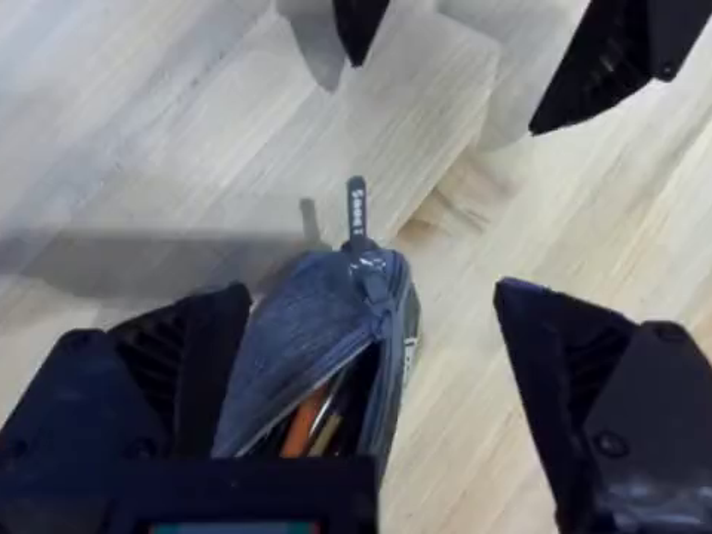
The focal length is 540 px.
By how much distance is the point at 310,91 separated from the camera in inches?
11.89

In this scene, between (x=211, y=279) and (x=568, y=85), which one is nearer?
(x=568, y=85)

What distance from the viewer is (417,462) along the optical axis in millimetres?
341

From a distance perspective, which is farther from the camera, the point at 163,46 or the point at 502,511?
the point at 502,511

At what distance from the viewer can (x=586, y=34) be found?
0.25 m

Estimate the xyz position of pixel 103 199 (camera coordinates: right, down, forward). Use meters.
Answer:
(-0.126, -0.034, 0.274)

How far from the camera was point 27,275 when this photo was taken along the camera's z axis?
0.874ft

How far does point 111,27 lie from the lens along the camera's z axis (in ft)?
0.88

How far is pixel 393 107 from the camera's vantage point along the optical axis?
0.32m

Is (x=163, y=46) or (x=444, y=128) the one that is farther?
(x=444, y=128)

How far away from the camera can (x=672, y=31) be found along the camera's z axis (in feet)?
0.77

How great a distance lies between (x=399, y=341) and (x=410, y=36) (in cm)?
18.8

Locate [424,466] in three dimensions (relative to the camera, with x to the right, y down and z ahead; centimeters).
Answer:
(4.4, 12.6, 34.3)

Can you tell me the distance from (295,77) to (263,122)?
0.102ft

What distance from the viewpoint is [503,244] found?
0.35 meters

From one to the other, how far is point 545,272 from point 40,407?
0.31 metres

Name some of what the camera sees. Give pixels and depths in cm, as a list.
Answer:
- orange pen [304,423]: 26.3 cm

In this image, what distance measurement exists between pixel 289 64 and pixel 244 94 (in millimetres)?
31
